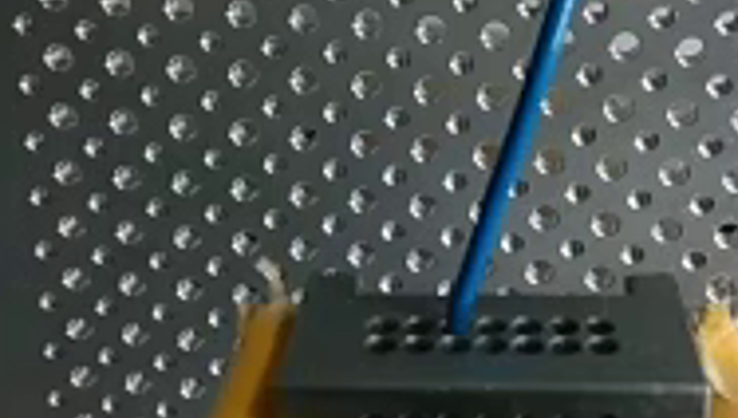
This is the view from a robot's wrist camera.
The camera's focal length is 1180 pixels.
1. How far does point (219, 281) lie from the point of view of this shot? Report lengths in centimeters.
Somewhere near 41.6 centimeters.
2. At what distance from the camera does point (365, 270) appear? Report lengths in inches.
It's about 15.9 inches away.
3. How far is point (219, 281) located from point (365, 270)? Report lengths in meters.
~0.052 meters
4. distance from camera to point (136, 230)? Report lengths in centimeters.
I'd estimate 41.3 centimeters.
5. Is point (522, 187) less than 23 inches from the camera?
Yes
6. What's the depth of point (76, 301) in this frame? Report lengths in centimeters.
Close to 42.9 centimeters.
